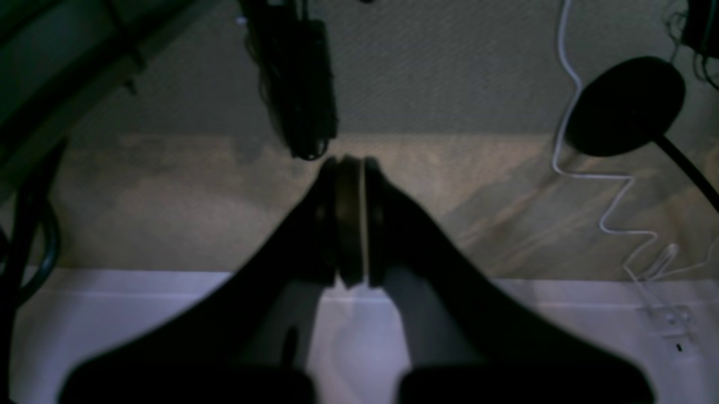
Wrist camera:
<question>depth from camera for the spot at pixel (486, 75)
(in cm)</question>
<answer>Approximately 55.2 centimeters.</answer>
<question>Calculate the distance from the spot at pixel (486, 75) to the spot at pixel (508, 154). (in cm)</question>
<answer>Approximately 19.8 centimeters.</answer>
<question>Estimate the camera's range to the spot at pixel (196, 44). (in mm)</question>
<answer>Approximately 534 millimeters.</answer>
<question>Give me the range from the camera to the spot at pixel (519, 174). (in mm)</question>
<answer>Approximately 715 millimeters.</answer>
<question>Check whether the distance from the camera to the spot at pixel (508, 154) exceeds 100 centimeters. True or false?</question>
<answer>False.</answer>
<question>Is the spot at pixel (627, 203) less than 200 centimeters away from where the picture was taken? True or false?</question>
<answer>True.</answer>
